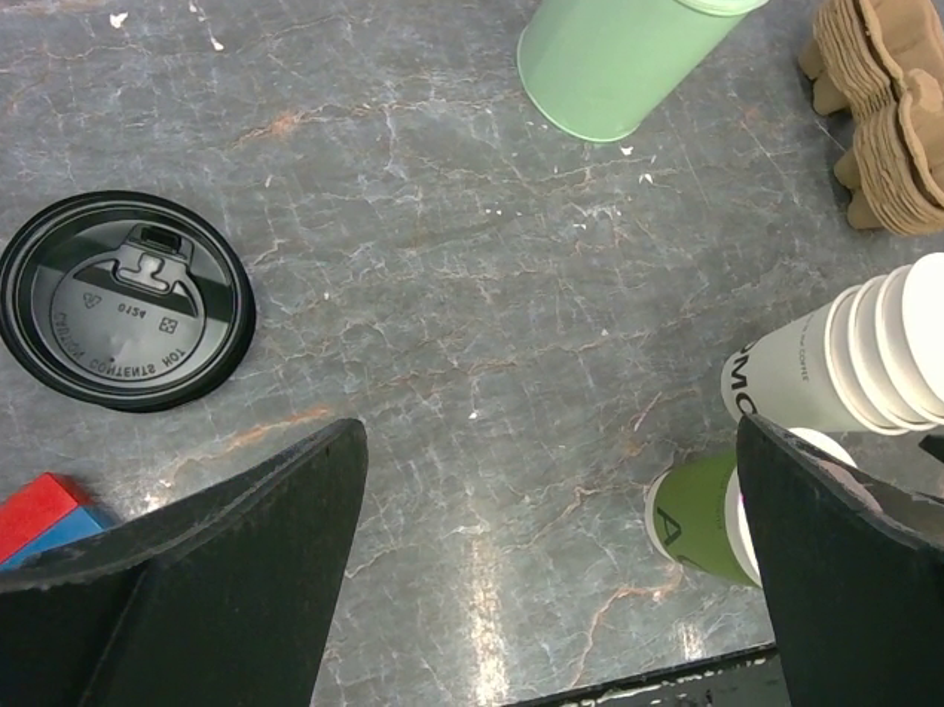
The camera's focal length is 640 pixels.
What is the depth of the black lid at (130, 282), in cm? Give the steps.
Real span ≈ 9.2 cm
Endpoints: (91, 401), (159, 198)
Span in pixels = √((159 − 91)² + (401 − 198)²) = 214 px
Depth = focal length × real span / span in pixels = 640 × 9.2 / 214 = 27.5 cm
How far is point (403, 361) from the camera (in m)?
0.368
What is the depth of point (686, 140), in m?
0.496
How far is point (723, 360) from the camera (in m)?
0.464
